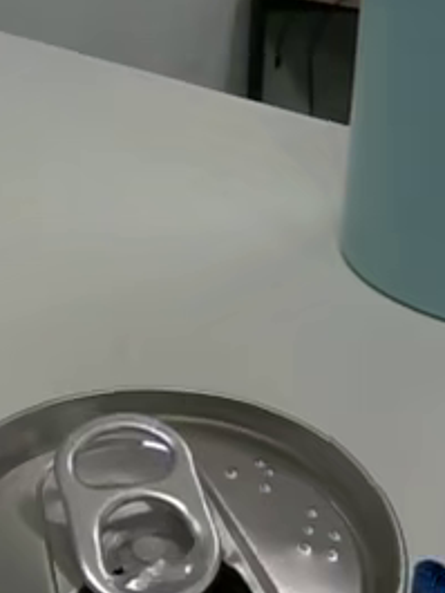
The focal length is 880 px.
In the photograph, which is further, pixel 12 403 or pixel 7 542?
pixel 12 403

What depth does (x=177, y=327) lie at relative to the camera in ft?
1.085

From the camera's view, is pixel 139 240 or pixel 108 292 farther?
pixel 139 240

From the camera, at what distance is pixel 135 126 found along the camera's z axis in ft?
1.805

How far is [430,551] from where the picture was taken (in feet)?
0.759

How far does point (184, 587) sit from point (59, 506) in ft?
0.057

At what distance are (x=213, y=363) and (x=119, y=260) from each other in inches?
3.63

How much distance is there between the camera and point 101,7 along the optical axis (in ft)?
5.224

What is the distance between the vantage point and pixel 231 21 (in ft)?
6.055

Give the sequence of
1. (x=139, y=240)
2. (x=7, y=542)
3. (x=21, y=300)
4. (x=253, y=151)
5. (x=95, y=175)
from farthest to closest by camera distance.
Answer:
(x=253, y=151) → (x=95, y=175) → (x=139, y=240) → (x=21, y=300) → (x=7, y=542)

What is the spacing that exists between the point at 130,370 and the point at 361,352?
0.273ft

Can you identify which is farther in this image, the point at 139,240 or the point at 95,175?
the point at 95,175

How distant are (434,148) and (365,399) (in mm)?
94

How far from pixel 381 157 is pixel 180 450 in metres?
0.262

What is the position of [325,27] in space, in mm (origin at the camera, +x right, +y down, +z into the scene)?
(210, -556, 1884)

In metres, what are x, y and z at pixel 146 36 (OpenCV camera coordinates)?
(-0.146, -0.492, 1.693)

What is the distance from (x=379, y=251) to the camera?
358 millimetres

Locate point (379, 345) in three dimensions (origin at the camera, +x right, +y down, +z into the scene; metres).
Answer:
(0.056, 0.018, 0.325)

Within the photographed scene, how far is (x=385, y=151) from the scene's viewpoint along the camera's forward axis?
13.37 inches

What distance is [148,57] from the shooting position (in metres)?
1.712

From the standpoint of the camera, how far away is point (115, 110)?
579 millimetres

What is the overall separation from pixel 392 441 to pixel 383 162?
0.388 feet

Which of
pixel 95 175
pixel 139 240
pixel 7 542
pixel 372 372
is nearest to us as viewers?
pixel 7 542
